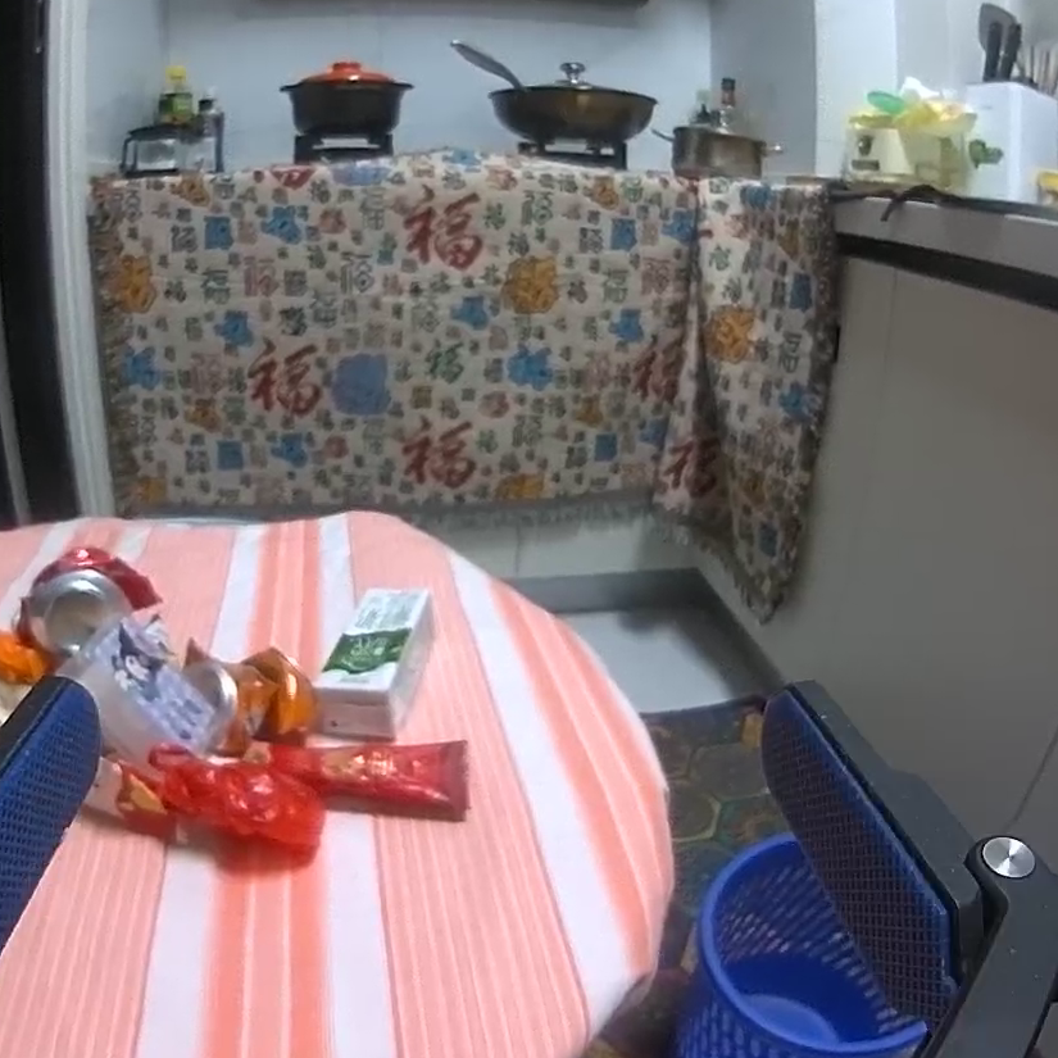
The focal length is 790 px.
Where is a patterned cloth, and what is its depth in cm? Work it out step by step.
Pixel: (449, 331)
Edges: (440, 510), (475, 155)
Size in the image = √((475 - 440)² + (510 - 155)²) = 357 px
Actual size ≈ 57.8 cm
Distance = focal length × actual size / size in the image = 790 × 57.8 / 357 = 127.9 cm
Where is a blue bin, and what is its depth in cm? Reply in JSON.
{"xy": [755, 1026], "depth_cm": 44.9}
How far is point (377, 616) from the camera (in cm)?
53.2
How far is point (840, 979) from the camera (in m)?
0.592
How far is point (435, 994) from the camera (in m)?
0.291
